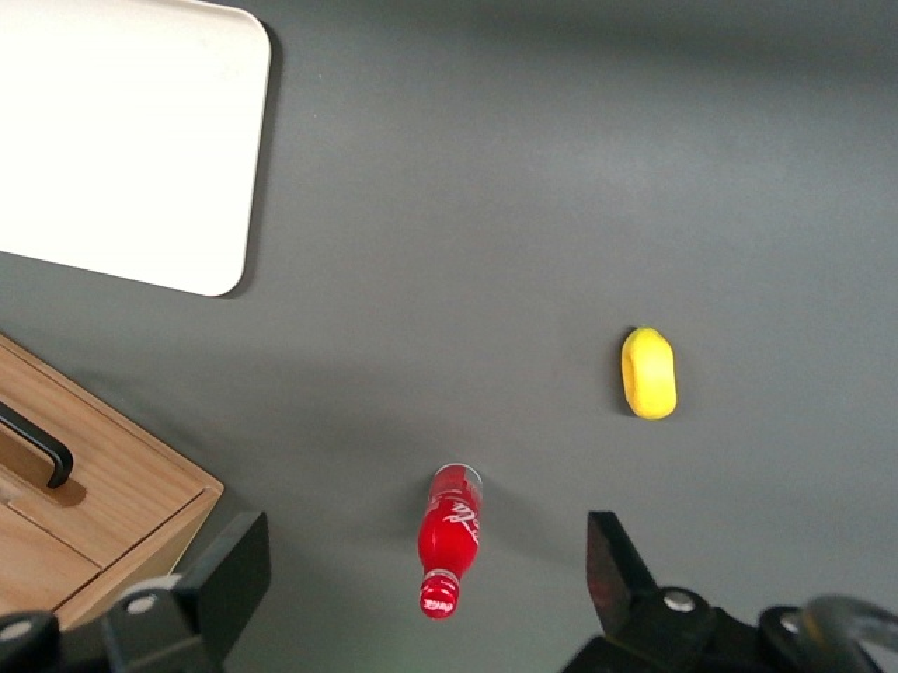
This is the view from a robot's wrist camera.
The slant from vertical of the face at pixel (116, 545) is 0 deg.
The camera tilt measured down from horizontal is 79 deg.
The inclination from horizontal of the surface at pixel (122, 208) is 0 deg.
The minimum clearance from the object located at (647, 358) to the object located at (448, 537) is 16.1 cm.
